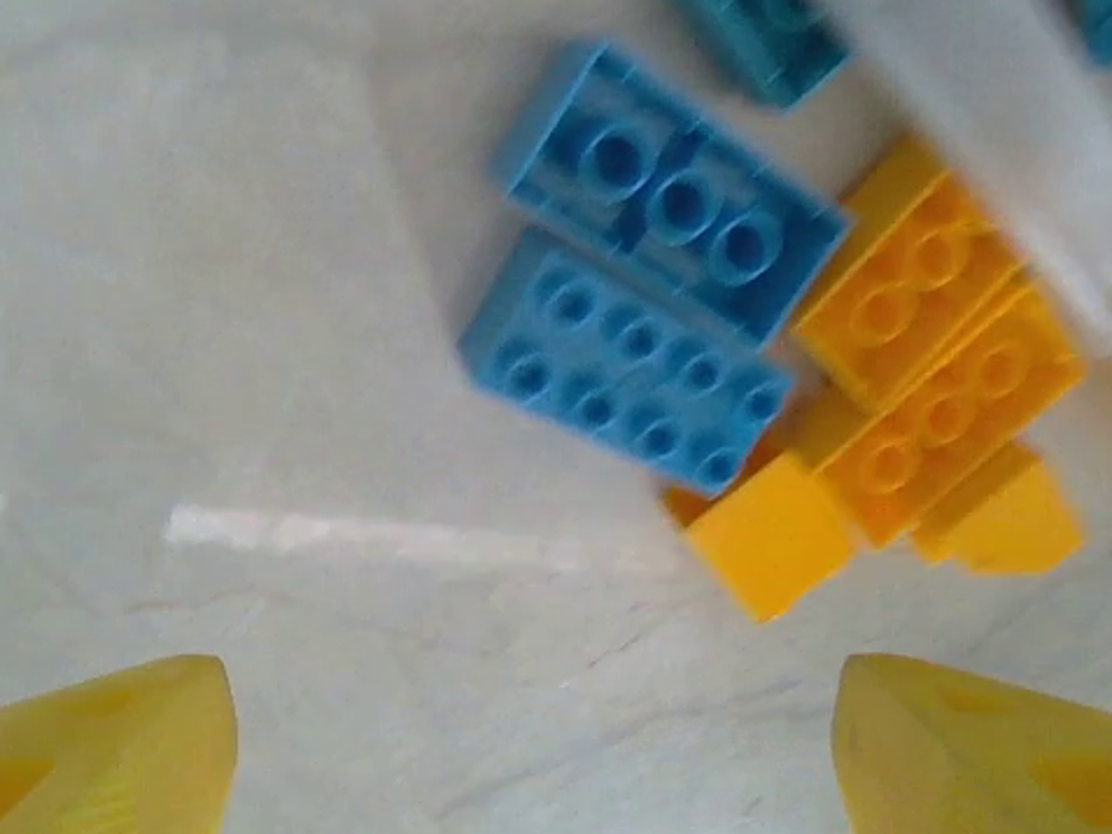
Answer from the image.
Which direction should the long blue lego at (569, 343) be nudged, left or right, to bring it sideways toward the small yellow lego at (922, 262) in the picture?
Answer: right
If this photo were flipped vertically, top to bottom, would the long blue lego at (569, 343) be on the left or right side of the small yellow lego at (922, 262)?
Answer: left
